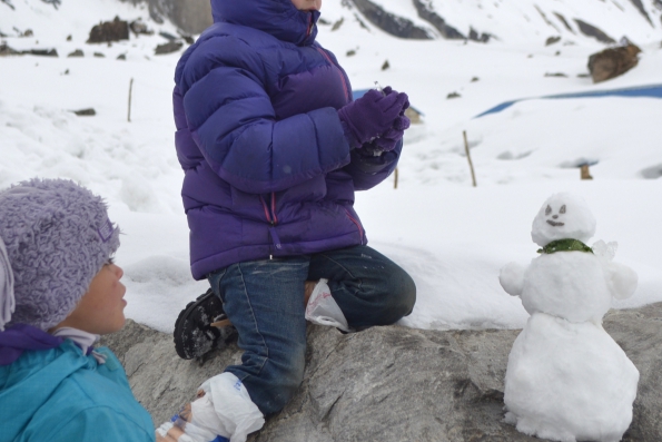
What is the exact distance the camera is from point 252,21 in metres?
1.75

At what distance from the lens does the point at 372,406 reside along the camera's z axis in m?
1.60

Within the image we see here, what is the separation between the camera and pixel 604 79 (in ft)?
60.9

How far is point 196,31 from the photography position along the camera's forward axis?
42.1 metres

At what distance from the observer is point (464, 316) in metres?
2.17

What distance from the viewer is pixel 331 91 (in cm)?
184

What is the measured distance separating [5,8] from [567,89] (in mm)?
31826

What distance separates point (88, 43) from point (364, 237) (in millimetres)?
24887

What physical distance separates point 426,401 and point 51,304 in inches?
35.8

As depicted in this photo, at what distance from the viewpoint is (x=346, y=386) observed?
5.51 feet

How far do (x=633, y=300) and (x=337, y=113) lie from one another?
54.6 inches

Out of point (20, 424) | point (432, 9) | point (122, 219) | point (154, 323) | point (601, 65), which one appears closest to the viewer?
point (20, 424)

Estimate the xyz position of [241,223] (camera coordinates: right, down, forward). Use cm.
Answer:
(-24, 0, 174)

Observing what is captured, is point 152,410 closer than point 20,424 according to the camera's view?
No

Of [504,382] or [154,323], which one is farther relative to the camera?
[154,323]

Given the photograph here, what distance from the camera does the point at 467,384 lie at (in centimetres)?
162

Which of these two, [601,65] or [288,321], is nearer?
[288,321]

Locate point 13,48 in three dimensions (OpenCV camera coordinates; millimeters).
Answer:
(-9738, -5302, 19362)

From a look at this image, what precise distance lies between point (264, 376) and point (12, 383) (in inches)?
25.6

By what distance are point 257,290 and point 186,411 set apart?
0.34 meters

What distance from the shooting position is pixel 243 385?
1557 mm

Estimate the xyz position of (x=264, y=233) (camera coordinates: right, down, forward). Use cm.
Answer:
(-18, 3, 173)

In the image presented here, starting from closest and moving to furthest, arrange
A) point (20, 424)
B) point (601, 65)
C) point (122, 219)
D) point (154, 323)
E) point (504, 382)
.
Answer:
point (20, 424) → point (504, 382) → point (154, 323) → point (122, 219) → point (601, 65)
